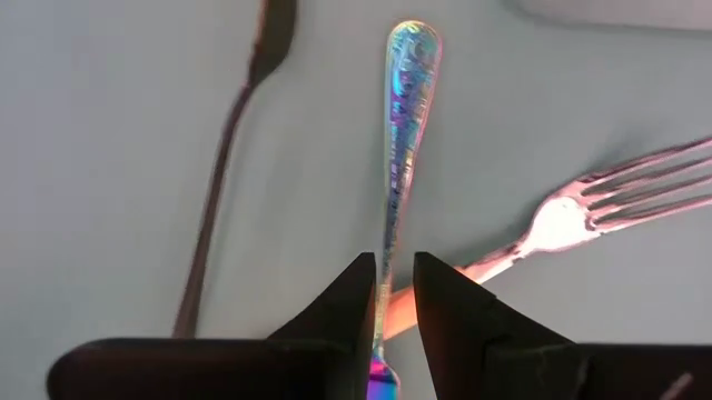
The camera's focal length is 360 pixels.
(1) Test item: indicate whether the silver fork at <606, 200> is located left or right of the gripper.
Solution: right
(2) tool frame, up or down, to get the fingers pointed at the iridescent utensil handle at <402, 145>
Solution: up
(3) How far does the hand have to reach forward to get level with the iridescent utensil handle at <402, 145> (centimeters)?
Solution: ~3cm
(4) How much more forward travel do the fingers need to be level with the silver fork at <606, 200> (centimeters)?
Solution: ~2cm
